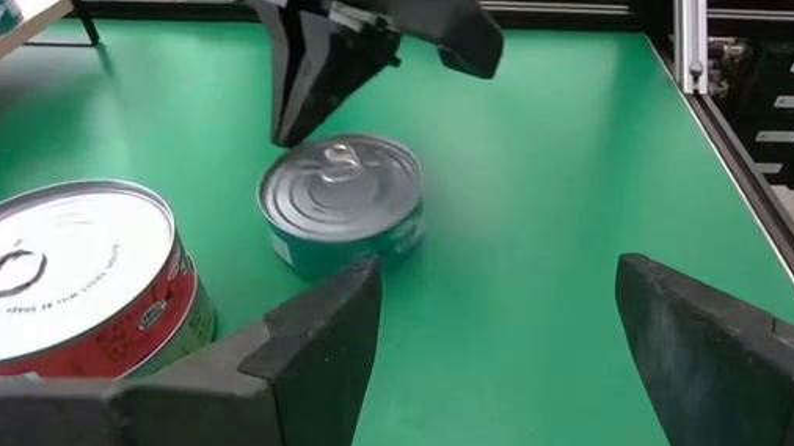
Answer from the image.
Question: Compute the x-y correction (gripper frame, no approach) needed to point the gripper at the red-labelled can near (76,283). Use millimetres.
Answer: 146 mm to the left and 39 mm down

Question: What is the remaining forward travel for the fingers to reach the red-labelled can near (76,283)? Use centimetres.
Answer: 6.0 cm

